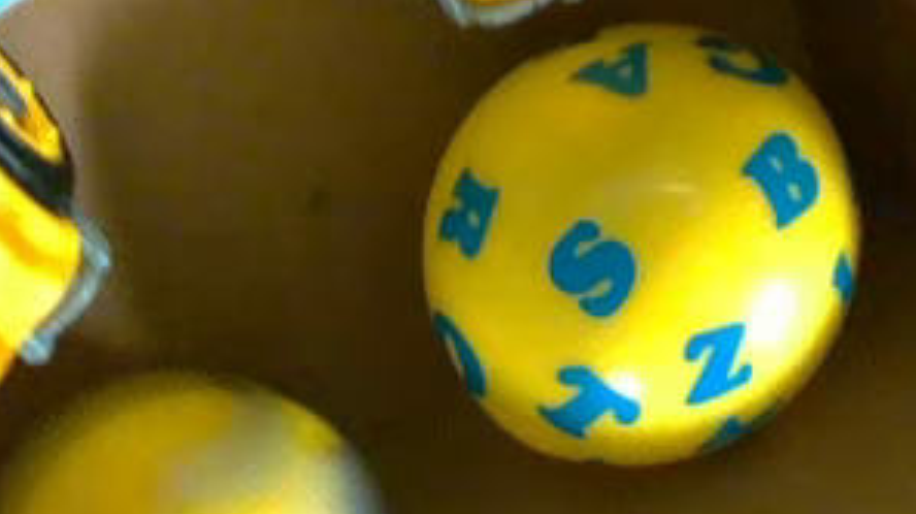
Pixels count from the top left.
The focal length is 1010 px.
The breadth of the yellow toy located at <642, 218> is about 6 centimetres.
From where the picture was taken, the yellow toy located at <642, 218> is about 13 centimetres away.
